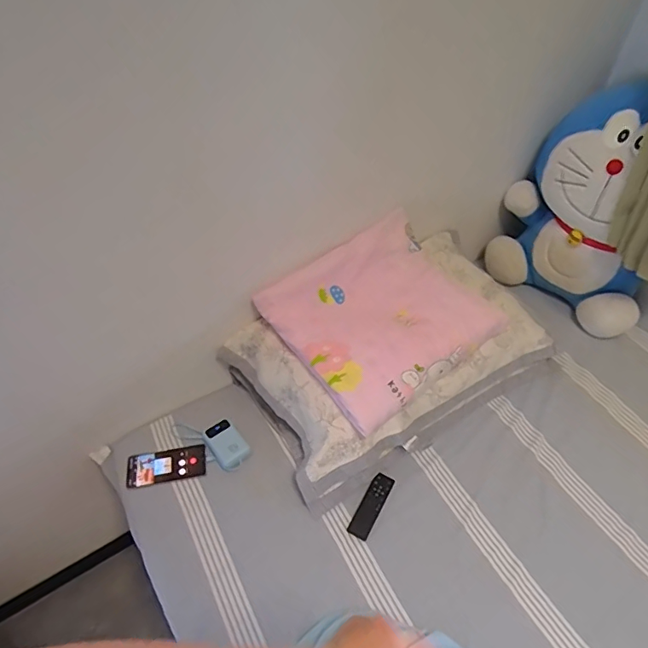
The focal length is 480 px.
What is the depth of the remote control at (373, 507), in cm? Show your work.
Edges: (386, 475), (355, 537)
Actual span across the line of sight ≈ 14.4 cm
Apparent span = √((386 − 355)² + (537 − 475)²) = 69 px
Distance from the camera = focal length × actual span ÷ apparent span = 480 × 14.4 ÷ 69 = 100.2 cm
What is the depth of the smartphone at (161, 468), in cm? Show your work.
Edges: (126, 473), (206, 459)
Actual span across the line of sight ≈ 17.7 cm
Apparent span = √((206 − 126)² + (473 − 459)²) = 81 px
Distance from the camera = focal length × actual span ÷ apparent span = 480 × 17.7 ÷ 81 = 104.9 cm
